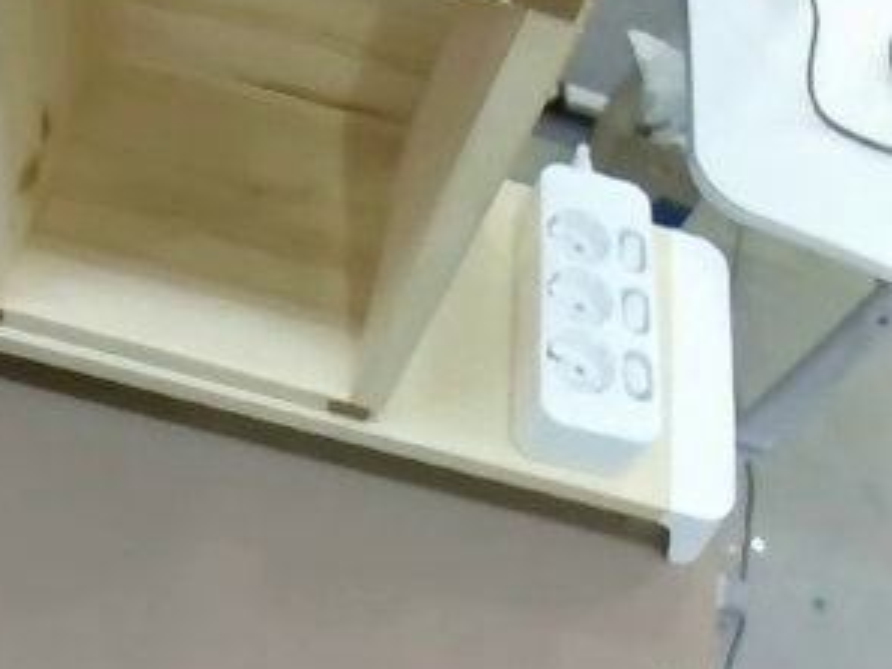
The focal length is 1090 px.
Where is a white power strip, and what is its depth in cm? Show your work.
Location: (587, 259)
Opposite edges: (518, 319), (656, 319)
Size in pixels = 656 − 518 = 138 px
Physical size ≈ 7.6 cm
Distance from the camera = focal length × physical size ÷ size in pixels = 1090 × 7.6 ÷ 138 = 60.0 cm
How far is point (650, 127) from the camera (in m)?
1.66
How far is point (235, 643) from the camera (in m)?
0.54
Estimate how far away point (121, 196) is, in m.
0.56
